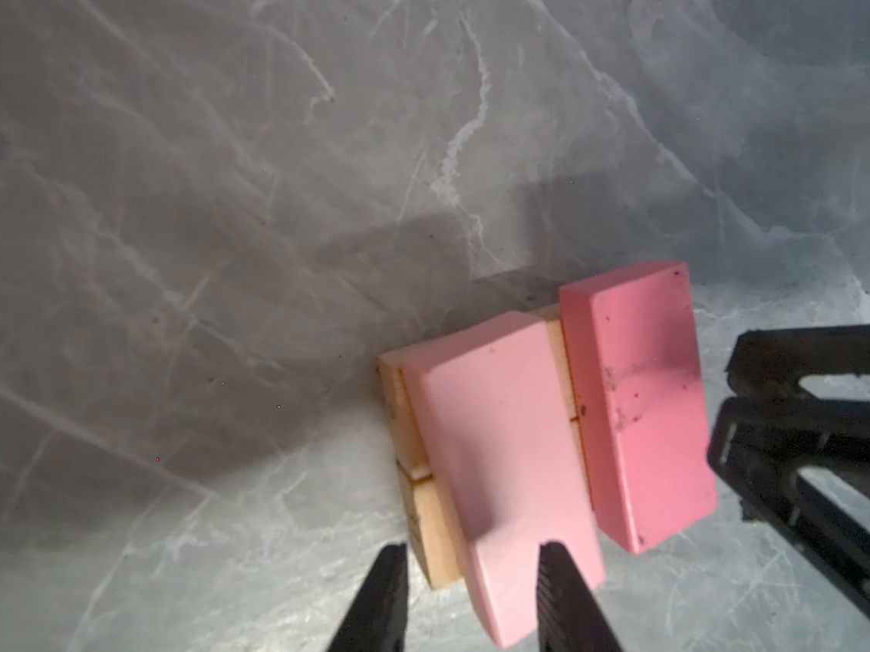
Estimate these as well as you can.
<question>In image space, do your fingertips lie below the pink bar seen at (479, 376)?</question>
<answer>yes</answer>
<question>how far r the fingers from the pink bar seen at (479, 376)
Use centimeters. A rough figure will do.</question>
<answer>3</answer>
